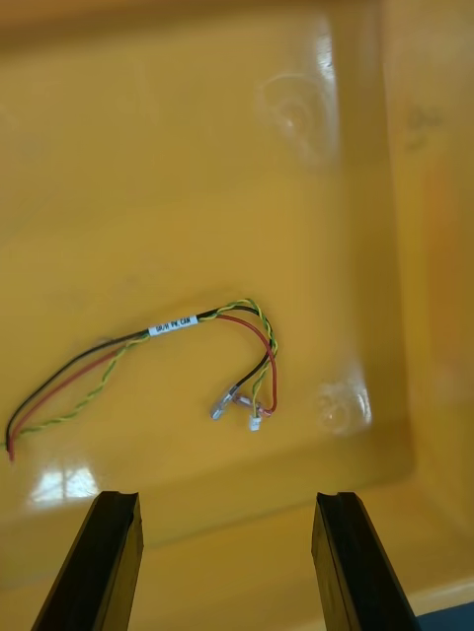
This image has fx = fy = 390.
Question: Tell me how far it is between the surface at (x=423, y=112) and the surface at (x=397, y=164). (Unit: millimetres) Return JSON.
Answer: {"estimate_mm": 26}

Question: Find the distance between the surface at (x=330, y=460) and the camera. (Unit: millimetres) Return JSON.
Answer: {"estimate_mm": 231}

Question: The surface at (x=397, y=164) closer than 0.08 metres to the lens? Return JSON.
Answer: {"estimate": false}

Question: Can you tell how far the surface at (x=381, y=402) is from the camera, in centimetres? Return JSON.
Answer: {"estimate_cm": 22.6}

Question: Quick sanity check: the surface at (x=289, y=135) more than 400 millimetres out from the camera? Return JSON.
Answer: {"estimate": false}

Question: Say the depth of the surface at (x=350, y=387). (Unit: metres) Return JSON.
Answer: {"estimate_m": 0.220}

